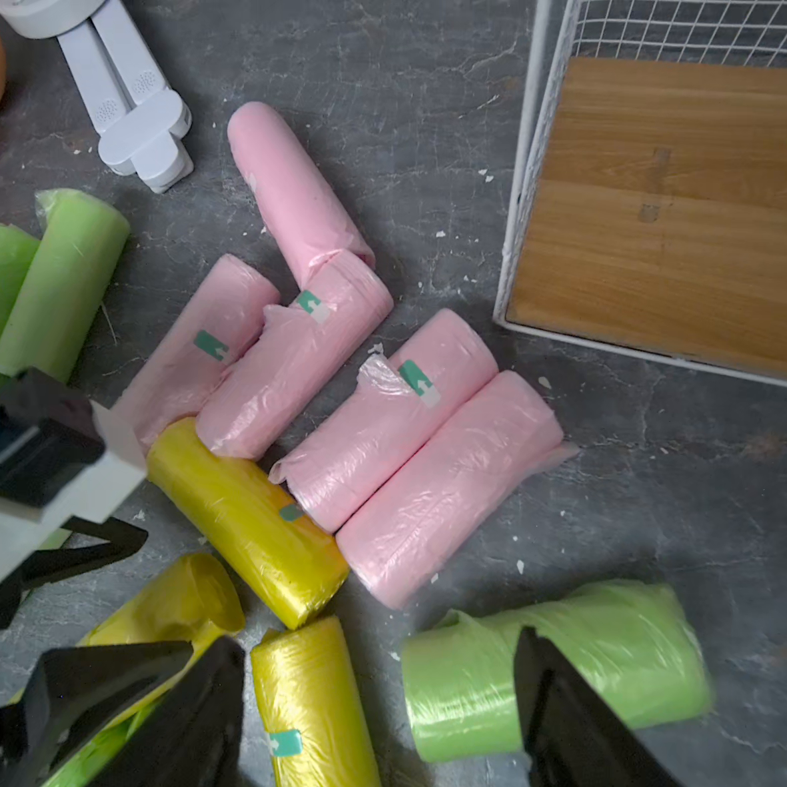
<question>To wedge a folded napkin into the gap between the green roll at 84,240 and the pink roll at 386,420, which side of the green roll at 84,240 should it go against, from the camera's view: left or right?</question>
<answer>right</answer>
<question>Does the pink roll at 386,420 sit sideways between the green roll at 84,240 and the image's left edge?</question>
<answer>no</answer>
